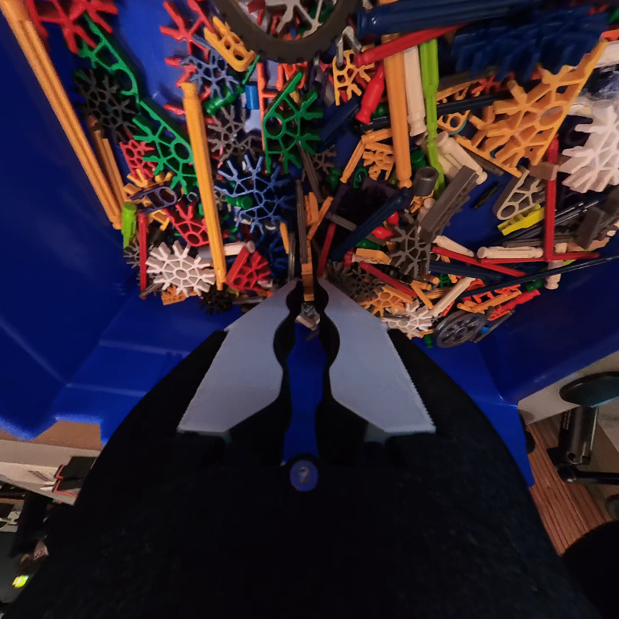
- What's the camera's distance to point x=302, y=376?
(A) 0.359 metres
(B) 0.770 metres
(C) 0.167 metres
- (C)
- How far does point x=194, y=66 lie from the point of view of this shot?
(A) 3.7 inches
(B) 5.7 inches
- (A)
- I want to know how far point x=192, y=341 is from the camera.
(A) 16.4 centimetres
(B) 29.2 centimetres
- (A)
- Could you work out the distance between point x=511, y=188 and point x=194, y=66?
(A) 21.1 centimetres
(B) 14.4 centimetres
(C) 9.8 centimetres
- (B)
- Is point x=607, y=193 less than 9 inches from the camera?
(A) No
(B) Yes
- (B)
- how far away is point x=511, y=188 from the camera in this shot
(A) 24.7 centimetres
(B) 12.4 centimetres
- (B)
